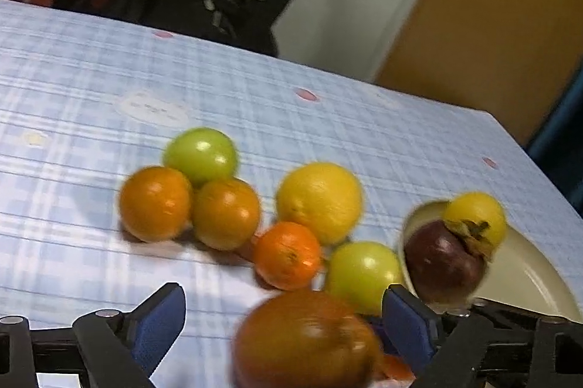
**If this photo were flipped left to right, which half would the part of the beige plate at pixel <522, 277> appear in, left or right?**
Left.

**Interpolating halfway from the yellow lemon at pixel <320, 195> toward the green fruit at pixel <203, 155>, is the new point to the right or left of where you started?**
Left.

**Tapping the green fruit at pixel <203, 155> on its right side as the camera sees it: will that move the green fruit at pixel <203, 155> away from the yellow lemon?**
Yes.

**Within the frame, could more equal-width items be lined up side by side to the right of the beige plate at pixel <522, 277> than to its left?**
No.

